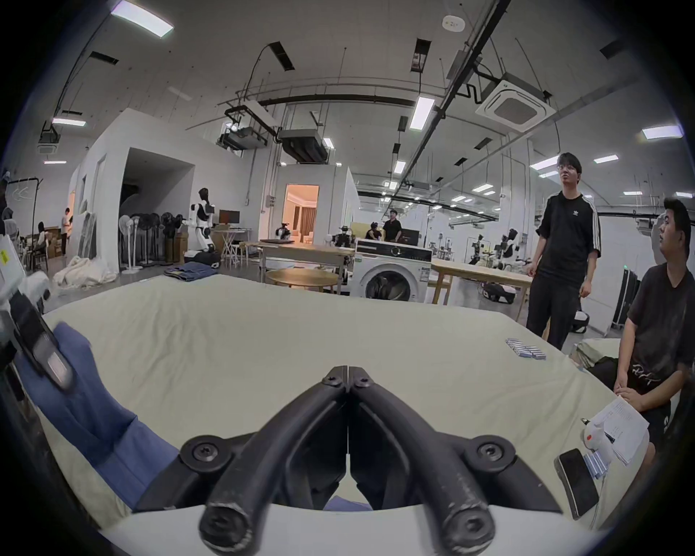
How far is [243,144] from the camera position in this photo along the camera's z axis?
473.1cm

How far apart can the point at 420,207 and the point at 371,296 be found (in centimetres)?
708.0

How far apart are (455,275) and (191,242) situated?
5379 millimetres

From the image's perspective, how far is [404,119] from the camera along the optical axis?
5509 mm

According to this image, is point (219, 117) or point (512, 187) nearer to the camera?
point (219, 117)

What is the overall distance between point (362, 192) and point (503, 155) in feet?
18.809

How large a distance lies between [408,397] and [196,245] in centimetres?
552.0

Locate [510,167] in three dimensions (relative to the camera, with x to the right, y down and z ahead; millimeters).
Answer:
(5230, -3541, 4592)

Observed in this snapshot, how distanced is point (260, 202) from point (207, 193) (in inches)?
103.33

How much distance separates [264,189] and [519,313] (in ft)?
22.243

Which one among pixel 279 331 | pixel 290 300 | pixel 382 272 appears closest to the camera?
pixel 279 331

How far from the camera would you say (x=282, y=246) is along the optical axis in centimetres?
161.8

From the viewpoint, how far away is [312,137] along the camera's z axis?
4.455 meters

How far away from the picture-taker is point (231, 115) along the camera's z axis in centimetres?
364.4

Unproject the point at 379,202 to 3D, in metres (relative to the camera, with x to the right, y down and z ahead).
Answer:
(1.307, -3.095, 7.955)

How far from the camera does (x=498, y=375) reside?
1.380 feet

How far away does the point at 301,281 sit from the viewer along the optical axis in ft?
5.842

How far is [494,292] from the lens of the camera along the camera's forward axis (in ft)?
11.319

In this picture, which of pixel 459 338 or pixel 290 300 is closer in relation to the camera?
pixel 459 338

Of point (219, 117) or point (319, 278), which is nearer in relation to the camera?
point (319, 278)

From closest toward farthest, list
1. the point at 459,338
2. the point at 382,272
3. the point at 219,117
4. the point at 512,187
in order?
the point at 459,338
the point at 382,272
the point at 219,117
the point at 512,187

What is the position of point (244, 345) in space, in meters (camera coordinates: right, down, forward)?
(-0.260, 0.170, 0.460)

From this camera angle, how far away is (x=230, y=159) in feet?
15.356
